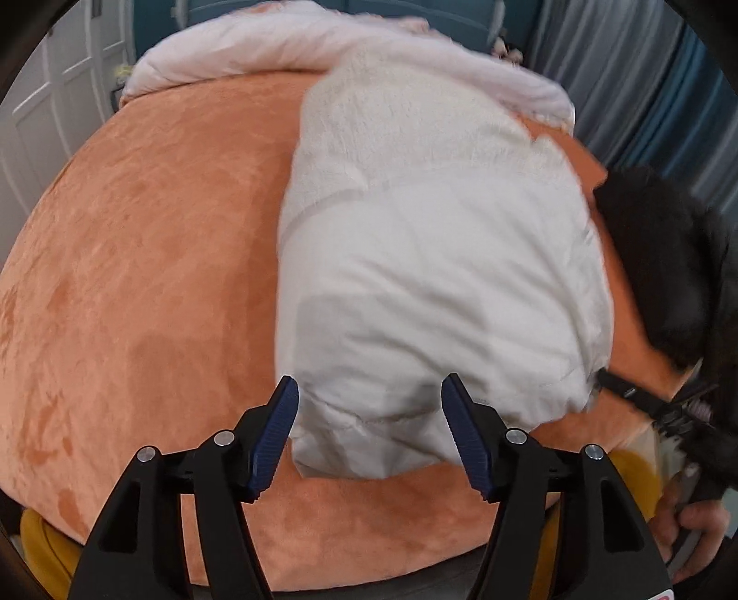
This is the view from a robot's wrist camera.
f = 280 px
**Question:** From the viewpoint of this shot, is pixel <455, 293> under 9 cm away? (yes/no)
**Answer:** No.

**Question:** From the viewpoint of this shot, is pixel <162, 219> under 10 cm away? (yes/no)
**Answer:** No.

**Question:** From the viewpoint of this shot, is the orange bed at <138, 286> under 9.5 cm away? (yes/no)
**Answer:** No.

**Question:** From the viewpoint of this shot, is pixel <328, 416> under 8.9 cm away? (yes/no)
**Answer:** No.

